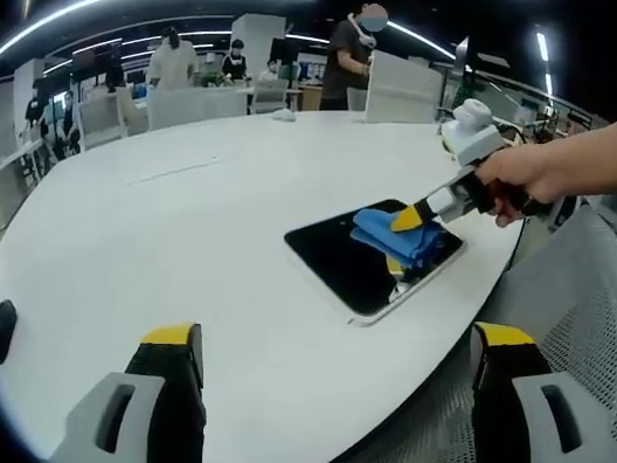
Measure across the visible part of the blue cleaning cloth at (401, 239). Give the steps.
Real size ≈ 12.1 cm
Endpoints: (355, 229), (436, 248)
Size in pixels = √((436 − 355)² + (248 − 229)²) = 83 px
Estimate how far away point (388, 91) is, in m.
1.25
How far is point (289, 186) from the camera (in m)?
0.50
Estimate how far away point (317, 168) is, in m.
0.59
